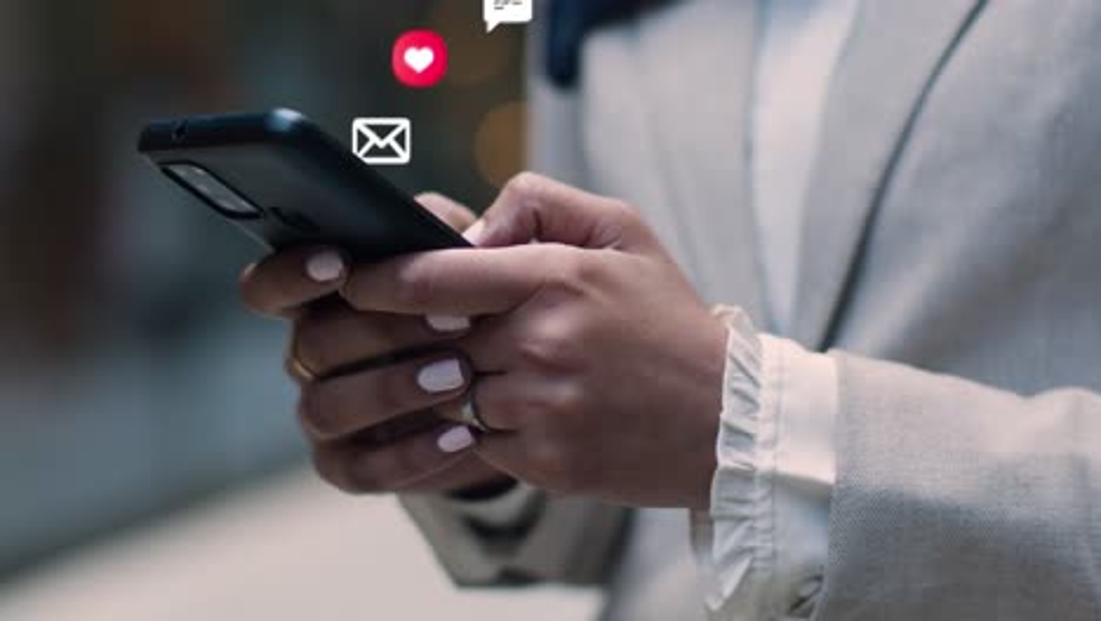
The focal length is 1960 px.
[request] the depth at the ruffled cuff @ (737, 478)? Answer in cm. No need to be exact.
[reply] In this image, the depth of the ruffled cuff @ (737, 478) is roughly 72 centimetres.
[request] Looking at this photo, what's the depth of the black smartphone? Answer in cm. No need to be exact.
[reply] The black smartphone sits 68 centimetres from the camera.
[request] dist the black smartphone @ (292, 184) to the ruffled cuff @ (737, 478)? Answer in cm. No need to be exact.
[reply] The direct distance between the black smartphone @ (292, 184) and the ruffled cuff @ (737, 478) works out to 19 centimetres.
